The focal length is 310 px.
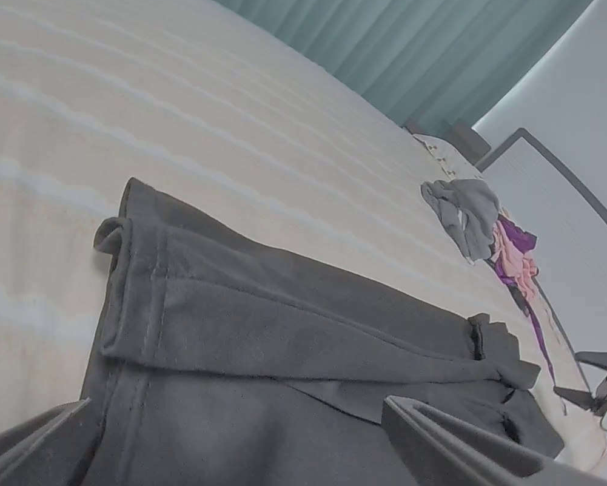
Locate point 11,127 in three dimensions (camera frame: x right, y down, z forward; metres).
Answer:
(-0.181, -0.078, 0.140)

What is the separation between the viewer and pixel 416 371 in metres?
0.226

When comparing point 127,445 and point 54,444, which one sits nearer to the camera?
point 54,444

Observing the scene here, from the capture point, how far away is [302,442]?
14.2cm

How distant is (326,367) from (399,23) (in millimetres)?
1767

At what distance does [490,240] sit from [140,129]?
26.25 inches

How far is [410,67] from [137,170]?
180.5 centimetres

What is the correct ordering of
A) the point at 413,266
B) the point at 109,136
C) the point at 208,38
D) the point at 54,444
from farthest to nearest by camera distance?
1. the point at 208,38
2. the point at 413,266
3. the point at 109,136
4. the point at 54,444

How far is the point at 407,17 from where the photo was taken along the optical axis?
4.549ft

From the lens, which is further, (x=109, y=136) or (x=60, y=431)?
(x=109, y=136)

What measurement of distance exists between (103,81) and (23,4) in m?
0.206

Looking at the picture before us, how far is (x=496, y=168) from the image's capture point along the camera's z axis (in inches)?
62.16

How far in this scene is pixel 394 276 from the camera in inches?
13.68

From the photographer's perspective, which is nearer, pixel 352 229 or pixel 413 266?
pixel 352 229

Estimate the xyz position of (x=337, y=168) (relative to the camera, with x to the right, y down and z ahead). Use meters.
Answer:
(0.049, -0.105, 0.447)

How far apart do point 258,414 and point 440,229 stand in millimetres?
593

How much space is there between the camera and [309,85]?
2.480ft

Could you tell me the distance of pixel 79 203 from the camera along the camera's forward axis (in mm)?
149

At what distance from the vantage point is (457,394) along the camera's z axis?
26.4cm

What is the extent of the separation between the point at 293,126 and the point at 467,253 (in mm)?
442

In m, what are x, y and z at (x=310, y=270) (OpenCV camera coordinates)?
(0.005, 0.020, 0.229)

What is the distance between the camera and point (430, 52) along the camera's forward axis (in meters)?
1.534

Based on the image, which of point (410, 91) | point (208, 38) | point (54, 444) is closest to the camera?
point (54, 444)
